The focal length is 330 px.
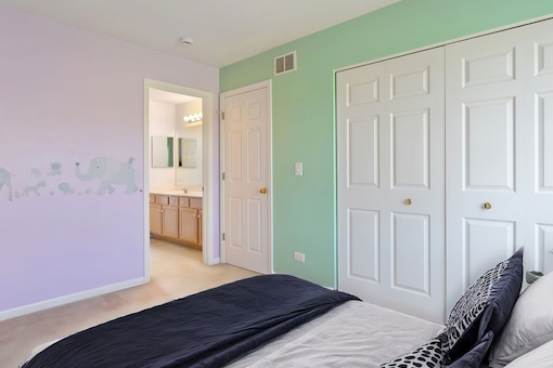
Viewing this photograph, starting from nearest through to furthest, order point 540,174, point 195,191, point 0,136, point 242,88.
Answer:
1. point 540,174
2. point 0,136
3. point 242,88
4. point 195,191

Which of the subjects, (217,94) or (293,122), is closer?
(293,122)

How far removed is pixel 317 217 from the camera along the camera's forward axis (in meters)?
3.28

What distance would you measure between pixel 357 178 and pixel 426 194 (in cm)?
62

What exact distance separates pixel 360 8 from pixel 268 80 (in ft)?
4.19

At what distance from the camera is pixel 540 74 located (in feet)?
6.57

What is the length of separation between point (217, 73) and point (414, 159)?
2809 mm

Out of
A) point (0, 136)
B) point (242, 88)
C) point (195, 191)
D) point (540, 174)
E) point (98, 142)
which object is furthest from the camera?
point (195, 191)

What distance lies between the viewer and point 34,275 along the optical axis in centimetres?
292

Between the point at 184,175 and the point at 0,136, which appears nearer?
the point at 0,136

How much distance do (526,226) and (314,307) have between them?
5.23ft

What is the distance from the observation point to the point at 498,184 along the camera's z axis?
86.4 inches

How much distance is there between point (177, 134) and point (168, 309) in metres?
5.24

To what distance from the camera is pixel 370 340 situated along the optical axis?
1.23 metres

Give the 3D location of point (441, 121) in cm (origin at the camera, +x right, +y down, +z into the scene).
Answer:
(124, -47, 241)

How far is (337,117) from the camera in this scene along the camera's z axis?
3.05m

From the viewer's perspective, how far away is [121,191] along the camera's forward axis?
3430mm

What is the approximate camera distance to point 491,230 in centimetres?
224

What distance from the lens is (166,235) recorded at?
5428 millimetres

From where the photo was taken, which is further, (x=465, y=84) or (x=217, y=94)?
(x=217, y=94)

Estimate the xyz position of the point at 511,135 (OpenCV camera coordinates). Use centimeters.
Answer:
(156, -32, 213)

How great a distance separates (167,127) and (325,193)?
419 centimetres

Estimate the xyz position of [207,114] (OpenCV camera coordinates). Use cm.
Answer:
(-88, -90, 421)
